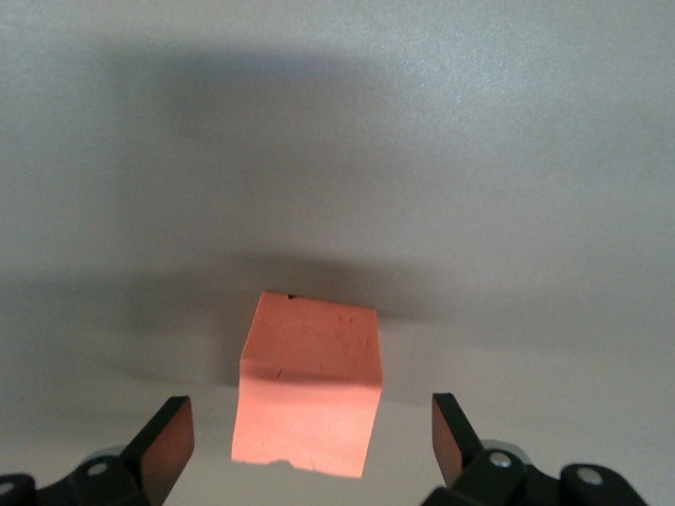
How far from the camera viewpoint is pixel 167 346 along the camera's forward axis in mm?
245

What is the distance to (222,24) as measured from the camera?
0.588 ft

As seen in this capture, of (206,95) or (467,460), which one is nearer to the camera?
(467,460)

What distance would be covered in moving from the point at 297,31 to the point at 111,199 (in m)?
0.126

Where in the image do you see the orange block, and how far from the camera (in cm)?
(308, 391), 17.6 cm

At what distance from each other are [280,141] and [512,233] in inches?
5.06

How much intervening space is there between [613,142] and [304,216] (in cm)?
15.6

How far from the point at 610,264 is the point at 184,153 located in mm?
232

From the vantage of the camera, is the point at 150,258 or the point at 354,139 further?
the point at 150,258

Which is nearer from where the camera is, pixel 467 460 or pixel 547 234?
pixel 467 460

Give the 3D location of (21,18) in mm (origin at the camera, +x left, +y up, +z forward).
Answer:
(141, 104, 180)

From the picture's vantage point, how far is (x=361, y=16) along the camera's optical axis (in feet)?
0.581

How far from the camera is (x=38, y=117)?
7.69 inches

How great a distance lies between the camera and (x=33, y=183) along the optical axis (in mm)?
208

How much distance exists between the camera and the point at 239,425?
0.600 ft

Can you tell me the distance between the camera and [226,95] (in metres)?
0.190

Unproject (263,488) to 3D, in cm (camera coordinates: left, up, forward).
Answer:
(5.5, -16.8, 29.1)

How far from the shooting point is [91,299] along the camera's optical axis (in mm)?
234
